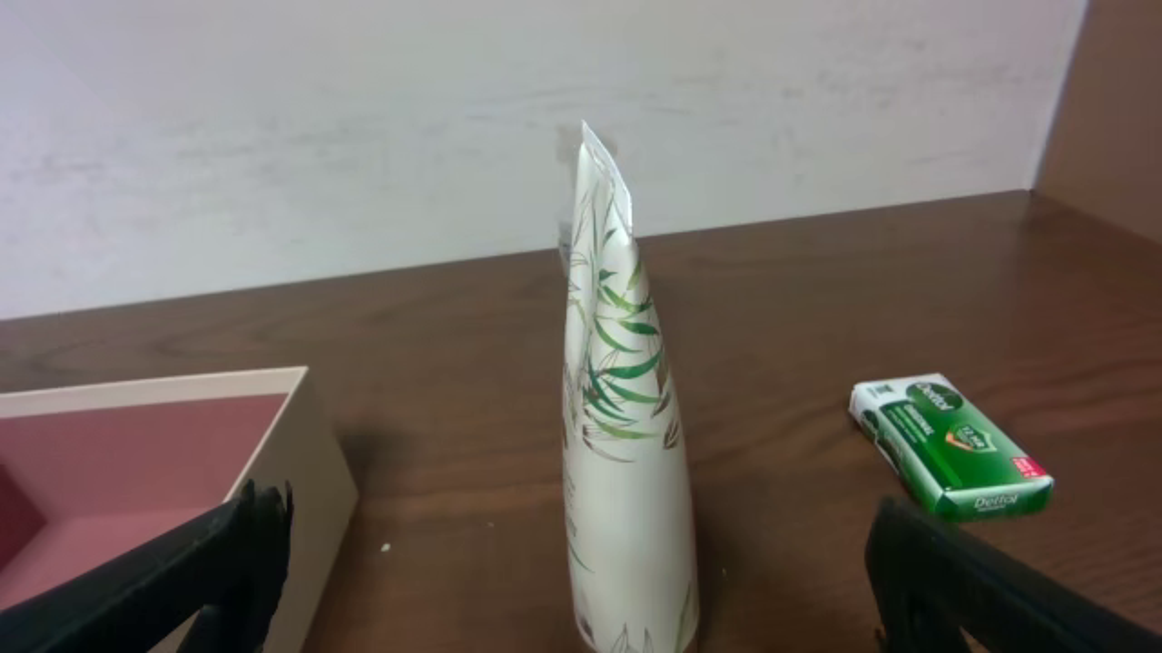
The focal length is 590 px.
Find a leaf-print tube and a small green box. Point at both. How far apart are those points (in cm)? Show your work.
Leaf-print tube: pixel (627, 479), depth ≈ 17.6 cm
Small green box: pixel (974, 479), depth ≈ 27.2 cm
Difference in the image plane ≈ 17.2 cm
Depth difference = 27.2 − 17.6 = 9.6 cm
Straight-line distance = √(difference in the image plane² + depth difference²) = √(17.2² + 9.6²) = 19.7 cm
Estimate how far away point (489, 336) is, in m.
0.476
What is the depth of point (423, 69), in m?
0.507
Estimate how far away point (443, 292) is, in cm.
54.9
